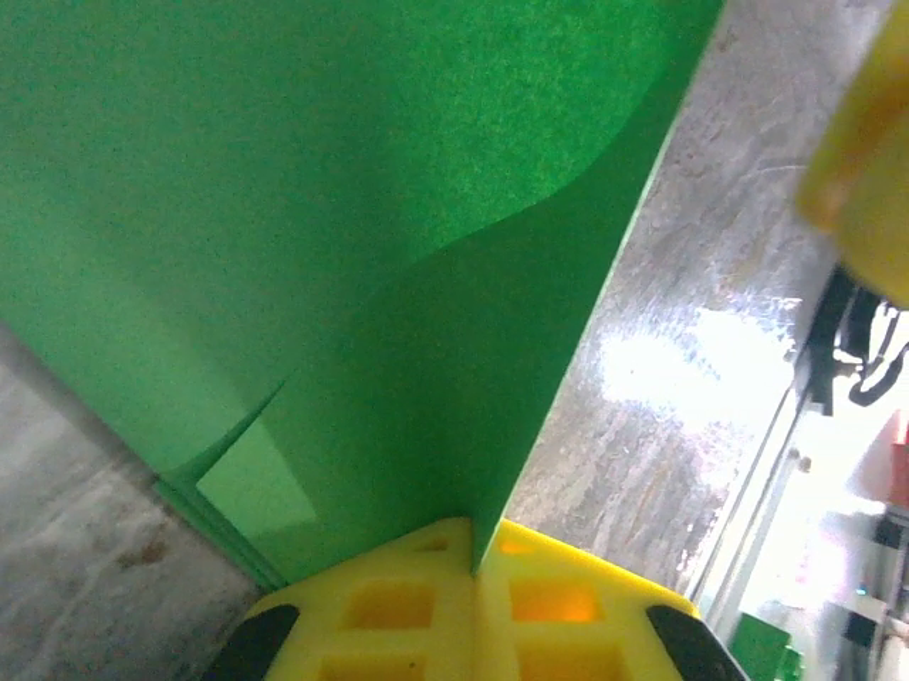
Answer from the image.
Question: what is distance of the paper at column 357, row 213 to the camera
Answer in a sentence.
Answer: From the viewpoint of this photo, the paper is 0.068 m away.

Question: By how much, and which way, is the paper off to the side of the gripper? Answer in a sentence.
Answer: The sideways correction needed to align the end effector with the paper is 0.014 m to the left.

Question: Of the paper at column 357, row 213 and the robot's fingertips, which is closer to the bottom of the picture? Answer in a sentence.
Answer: The robot's fingertips are closer to the bottom edge than the paper at column 357, row 213.

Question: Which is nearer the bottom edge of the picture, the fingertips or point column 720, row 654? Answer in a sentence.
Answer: Point column 720, row 654 is nearer the bottom of the picture than the fingertips.

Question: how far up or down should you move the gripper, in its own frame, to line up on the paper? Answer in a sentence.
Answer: In the tool frame, the paper's up/down displacement from the approach line is 0.056 m up.

